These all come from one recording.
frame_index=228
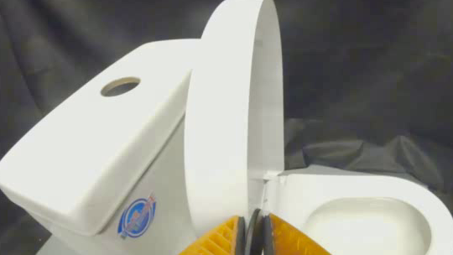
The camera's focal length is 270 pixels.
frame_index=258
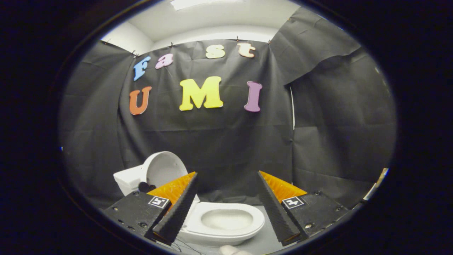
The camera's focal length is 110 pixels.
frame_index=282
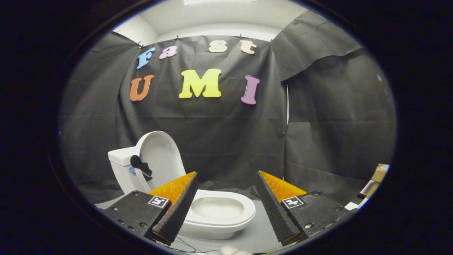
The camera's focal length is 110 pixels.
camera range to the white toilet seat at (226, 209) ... 48.3 centimetres.
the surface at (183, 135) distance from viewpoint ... 103.4 centimetres.
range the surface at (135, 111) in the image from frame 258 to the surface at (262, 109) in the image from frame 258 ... 134.6 centimetres.
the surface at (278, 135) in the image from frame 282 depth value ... 99.0 centimetres.
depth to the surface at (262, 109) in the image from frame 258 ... 101.2 centimetres.
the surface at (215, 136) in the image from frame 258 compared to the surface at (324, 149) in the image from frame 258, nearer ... The surface at (324, 149) in the image from frame 258.
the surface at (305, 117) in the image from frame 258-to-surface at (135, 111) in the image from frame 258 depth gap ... 17.7 centimetres.
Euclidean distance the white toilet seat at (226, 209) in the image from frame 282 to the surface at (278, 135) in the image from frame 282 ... 82.3 centimetres.
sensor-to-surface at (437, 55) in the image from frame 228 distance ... 75.0 centimetres.
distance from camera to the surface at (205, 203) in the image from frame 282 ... 49.3 centimetres.
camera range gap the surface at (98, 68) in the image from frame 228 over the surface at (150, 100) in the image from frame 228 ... 66.6 centimetres.
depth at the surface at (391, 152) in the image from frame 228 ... 109.6 centimetres.
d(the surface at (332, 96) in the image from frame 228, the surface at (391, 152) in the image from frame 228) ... 45.7 centimetres.
